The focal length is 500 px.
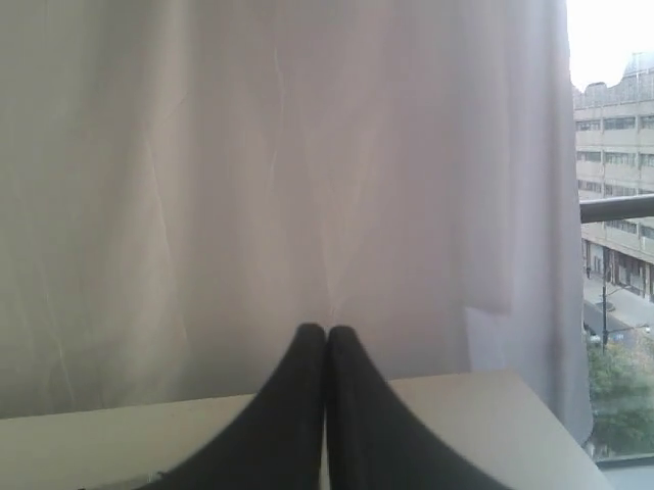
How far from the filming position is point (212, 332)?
0.838 meters

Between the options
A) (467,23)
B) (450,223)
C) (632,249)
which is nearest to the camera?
(467,23)

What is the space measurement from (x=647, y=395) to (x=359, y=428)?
6.983ft

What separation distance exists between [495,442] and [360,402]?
611 mm

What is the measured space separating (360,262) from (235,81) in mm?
340

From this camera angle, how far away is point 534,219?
0.797m

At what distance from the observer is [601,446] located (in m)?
1.560

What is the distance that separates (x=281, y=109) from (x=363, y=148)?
5.37 inches

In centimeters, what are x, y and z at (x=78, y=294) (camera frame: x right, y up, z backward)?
(-40.7, -11.7, -83.5)

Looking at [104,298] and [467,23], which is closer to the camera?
[467,23]

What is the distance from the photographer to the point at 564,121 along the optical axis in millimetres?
754

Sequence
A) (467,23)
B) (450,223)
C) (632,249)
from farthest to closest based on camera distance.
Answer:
(632,249)
(450,223)
(467,23)

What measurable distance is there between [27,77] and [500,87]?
0.700m

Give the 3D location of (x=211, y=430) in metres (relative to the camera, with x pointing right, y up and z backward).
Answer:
(-0.015, -0.027, -0.066)

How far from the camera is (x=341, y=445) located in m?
0.073

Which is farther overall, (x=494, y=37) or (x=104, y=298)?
(x=104, y=298)

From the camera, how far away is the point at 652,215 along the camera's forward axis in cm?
122.5

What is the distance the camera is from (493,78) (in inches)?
29.50

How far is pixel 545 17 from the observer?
72.6 centimetres

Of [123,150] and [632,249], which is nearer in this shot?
[123,150]

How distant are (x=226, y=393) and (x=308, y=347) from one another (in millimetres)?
828

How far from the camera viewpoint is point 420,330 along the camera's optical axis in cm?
84.4

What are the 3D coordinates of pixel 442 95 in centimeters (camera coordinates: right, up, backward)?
(17.4, 19.0, -75.1)
